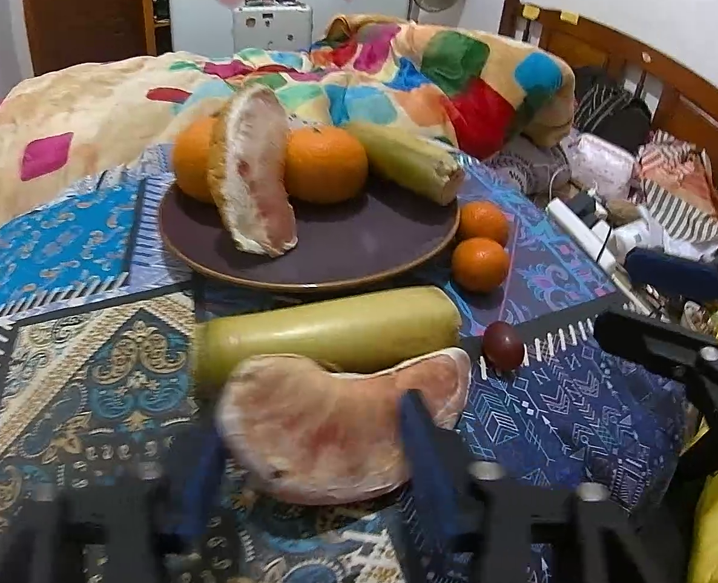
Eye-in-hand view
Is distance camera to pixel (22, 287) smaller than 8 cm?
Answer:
no
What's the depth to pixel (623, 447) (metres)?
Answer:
0.138 m
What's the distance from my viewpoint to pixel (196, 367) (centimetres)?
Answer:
12.3 cm
